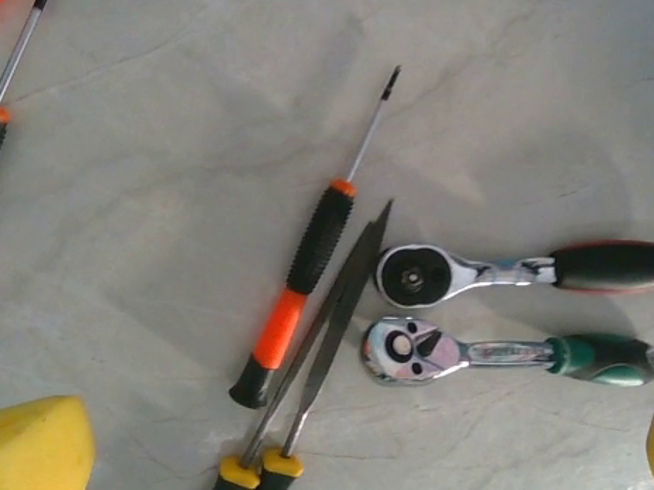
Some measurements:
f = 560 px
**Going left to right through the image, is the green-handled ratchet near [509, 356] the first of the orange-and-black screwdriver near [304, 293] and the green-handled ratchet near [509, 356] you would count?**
No.

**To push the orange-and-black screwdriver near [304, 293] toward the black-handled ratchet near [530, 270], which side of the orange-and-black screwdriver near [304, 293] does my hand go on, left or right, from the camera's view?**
Left.

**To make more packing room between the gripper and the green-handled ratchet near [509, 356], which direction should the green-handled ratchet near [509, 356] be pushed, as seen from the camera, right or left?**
Right.

